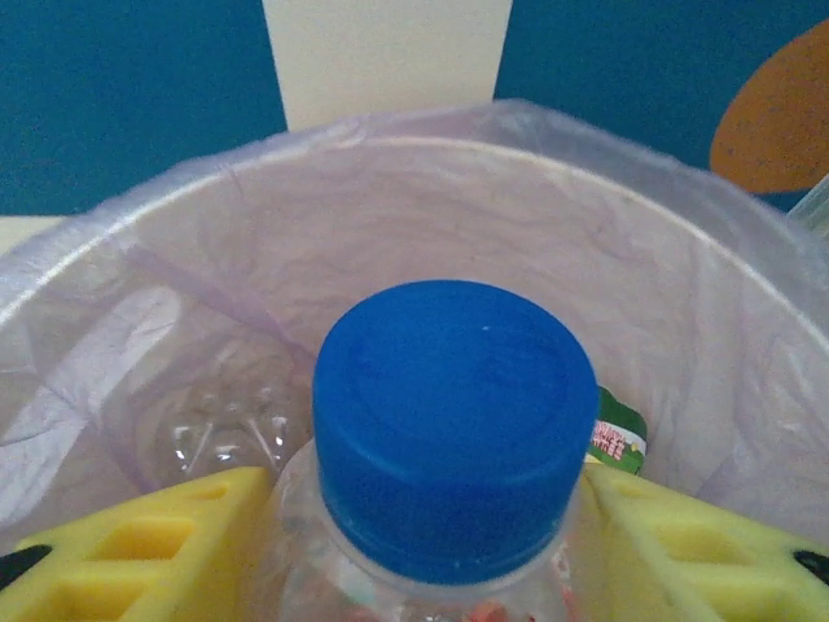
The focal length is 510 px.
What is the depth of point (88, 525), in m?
0.07
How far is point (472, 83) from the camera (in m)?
0.29
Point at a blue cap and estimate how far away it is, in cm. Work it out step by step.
Position in the image: (456, 394)
Endpoints: (399, 574), (489, 286)
Span in pixels = √((489 - 399)² + (574 - 286)²) = 302 px
True span ≈ 4.8 cm
Distance = focal length × true span / span in pixels = 510 × 4.8 / 302 = 8.1 cm
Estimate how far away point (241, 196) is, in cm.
17.7
